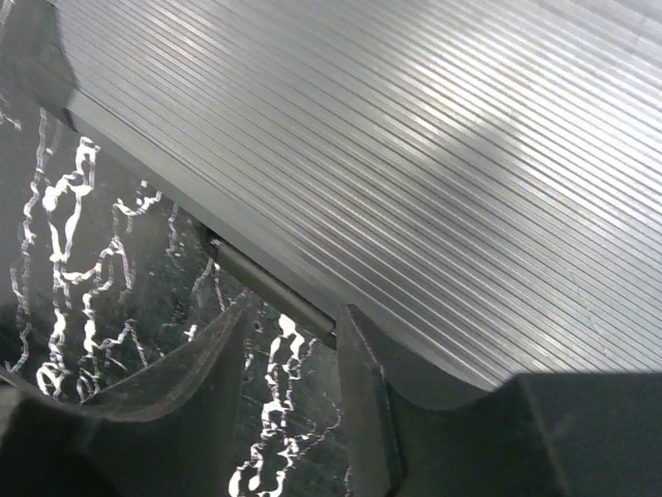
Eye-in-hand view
The surface at 365,282 vs the surface at 457,21, which is nearer the lens?
Answer: the surface at 457,21
What's the distance to the surface at 596,276 from the camera position in millimetres?
Answer: 158 millimeters
Please tell me whether the surface at 182,361 or the surface at 313,424 is farther from the camera.
Answer: the surface at 313,424
